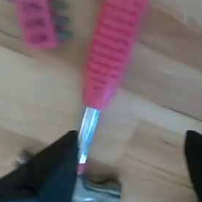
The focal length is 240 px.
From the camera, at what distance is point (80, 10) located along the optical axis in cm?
12.4

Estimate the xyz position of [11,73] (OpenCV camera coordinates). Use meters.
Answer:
(-0.051, -0.016, 0.141)

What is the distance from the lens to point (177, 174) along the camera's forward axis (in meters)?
0.163

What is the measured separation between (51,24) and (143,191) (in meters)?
0.127

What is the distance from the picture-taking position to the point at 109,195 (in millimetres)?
163

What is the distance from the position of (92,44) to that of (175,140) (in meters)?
0.080

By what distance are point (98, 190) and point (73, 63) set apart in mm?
87

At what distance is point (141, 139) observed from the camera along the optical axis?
0.502 feet

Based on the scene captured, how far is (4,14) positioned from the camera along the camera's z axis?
0.128 metres

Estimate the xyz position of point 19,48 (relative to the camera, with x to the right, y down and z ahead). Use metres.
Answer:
(-0.044, -0.029, 0.134)

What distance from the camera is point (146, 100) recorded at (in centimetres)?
14.2

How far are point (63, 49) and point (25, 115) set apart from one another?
5.0cm

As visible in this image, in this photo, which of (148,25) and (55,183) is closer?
(55,183)

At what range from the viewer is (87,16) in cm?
12.5

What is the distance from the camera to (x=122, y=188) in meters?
0.169

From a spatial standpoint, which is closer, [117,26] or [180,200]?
[117,26]
